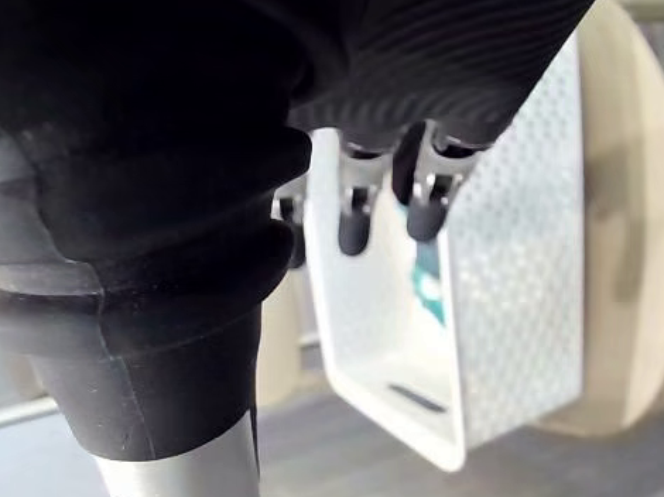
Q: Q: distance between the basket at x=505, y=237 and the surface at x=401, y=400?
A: Roughly 238 millimetres in a straight line.
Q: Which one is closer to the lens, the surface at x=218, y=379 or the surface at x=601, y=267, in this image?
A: The surface at x=218, y=379 is nearer the lens.
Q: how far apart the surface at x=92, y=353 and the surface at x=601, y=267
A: Close to 396 millimetres.
